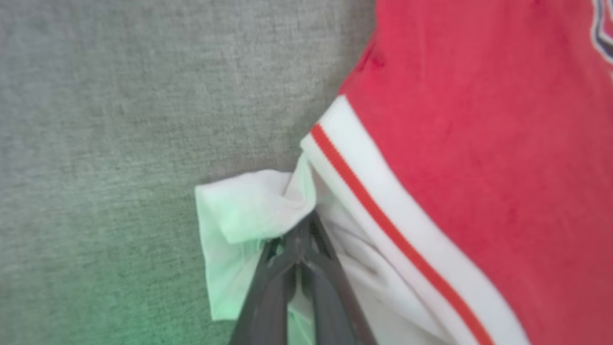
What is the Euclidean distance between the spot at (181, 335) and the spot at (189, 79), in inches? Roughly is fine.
4 inches
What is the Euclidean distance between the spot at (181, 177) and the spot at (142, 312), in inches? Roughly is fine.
2 inches
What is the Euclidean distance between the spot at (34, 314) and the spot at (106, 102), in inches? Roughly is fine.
3 inches
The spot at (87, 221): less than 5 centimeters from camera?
no
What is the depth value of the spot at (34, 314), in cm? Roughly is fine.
9 centimeters
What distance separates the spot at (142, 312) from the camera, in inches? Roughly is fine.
4 inches
